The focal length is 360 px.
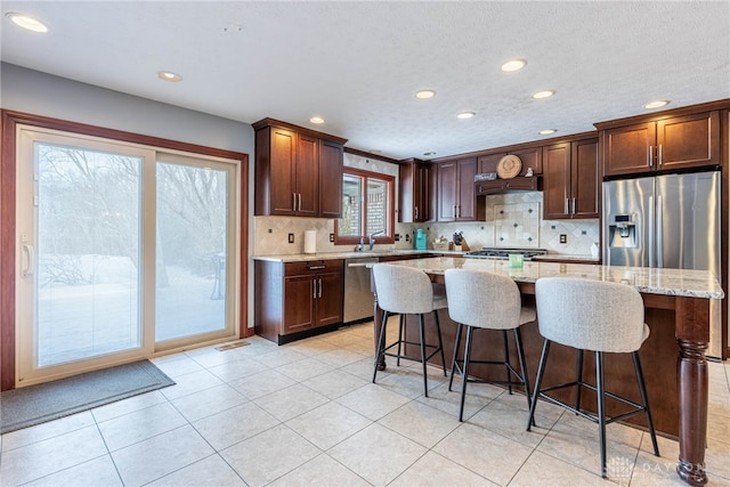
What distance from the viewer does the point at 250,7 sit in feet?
6.33

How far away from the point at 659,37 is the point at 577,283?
1684mm

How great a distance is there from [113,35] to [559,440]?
3595 millimetres

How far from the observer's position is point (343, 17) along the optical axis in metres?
2.01

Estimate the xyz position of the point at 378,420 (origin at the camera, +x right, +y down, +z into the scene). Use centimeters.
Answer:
(8, 112, 224)

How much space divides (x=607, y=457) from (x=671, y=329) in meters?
0.82

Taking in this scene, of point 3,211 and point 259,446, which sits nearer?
point 259,446

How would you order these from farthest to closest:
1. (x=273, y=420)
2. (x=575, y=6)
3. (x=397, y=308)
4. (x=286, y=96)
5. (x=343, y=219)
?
1. (x=343, y=219)
2. (x=286, y=96)
3. (x=397, y=308)
4. (x=273, y=420)
5. (x=575, y=6)

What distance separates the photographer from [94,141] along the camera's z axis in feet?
9.82

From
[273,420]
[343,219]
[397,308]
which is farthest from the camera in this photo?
[343,219]

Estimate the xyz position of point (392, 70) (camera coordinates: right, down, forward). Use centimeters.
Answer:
(21, -130, 267)

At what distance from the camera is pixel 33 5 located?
1912mm

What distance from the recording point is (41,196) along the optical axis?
278cm

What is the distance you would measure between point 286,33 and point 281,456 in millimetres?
2436

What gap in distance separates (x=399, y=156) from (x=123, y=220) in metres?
3.89

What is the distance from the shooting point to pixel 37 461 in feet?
6.06

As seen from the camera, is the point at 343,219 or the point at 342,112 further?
the point at 343,219

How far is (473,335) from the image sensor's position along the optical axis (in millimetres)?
2818

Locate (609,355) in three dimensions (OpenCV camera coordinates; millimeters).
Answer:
(1533, 700, 2227)

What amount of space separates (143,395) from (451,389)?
2.26 m

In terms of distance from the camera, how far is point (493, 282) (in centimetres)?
215

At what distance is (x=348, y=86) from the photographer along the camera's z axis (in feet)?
9.74

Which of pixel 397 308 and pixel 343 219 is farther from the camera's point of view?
pixel 343 219
